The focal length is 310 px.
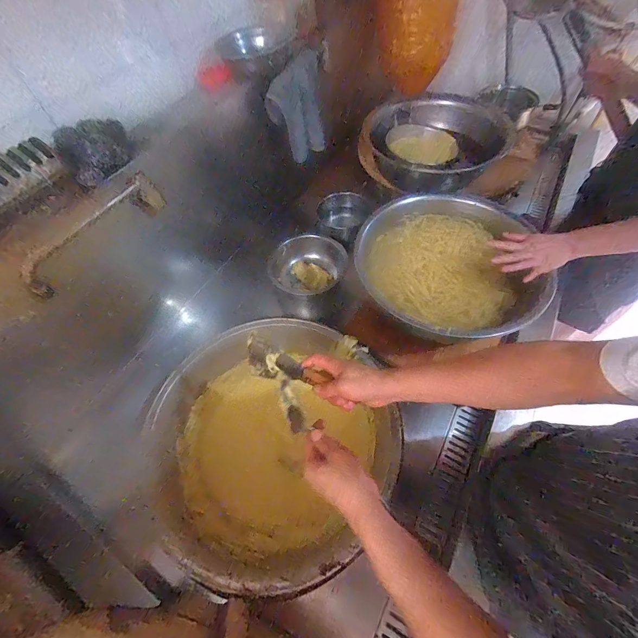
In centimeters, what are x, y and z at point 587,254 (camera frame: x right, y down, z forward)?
(54.1, -12.9, 61.9)

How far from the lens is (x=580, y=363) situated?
1.180 feet

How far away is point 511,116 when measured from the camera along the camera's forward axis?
0.98m

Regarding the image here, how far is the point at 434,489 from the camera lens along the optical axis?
0.60 m

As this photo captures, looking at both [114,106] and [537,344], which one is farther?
[114,106]

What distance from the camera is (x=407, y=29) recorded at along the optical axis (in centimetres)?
88.9

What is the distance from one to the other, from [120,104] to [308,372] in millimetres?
708

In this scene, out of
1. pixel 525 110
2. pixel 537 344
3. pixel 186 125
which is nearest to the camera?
pixel 537 344

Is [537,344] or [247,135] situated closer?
[537,344]

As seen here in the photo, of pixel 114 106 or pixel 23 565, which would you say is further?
pixel 114 106

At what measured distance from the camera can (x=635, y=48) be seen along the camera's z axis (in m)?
0.97

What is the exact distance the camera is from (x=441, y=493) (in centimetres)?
58.9

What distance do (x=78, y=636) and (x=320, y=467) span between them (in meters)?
0.34

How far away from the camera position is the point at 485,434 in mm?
618

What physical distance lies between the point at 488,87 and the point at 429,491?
1.33 meters

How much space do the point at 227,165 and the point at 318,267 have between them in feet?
1.22

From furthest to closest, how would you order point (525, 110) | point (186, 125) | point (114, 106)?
point (525, 110), point (186, 125), point (114, 106)

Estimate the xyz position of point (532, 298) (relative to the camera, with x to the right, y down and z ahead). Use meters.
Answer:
(0.442, -0.043, 0.637)

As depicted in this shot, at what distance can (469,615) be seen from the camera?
0.960ft

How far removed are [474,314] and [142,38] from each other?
87.2 centimetres

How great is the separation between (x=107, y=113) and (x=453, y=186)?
2.990ft

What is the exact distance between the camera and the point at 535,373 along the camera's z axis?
0.38 m

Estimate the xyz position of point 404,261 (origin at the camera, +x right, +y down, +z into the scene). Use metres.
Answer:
(0.207, -0.139, 0.738)
